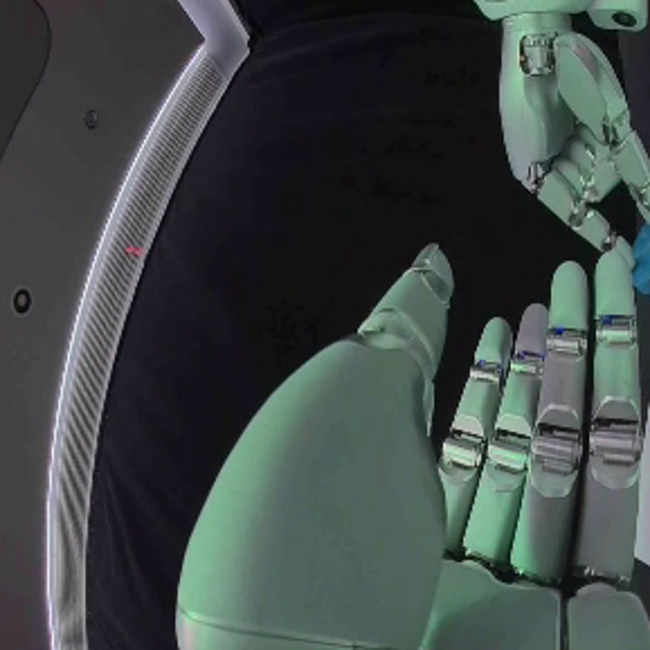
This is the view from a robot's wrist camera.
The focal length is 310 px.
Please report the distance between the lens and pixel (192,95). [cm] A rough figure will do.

138 cm

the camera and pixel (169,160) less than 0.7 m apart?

no

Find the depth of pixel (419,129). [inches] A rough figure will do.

30 in

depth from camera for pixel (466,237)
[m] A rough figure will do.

0.63 m

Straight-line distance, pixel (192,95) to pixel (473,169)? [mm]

1405 mm

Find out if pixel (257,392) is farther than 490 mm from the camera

yes

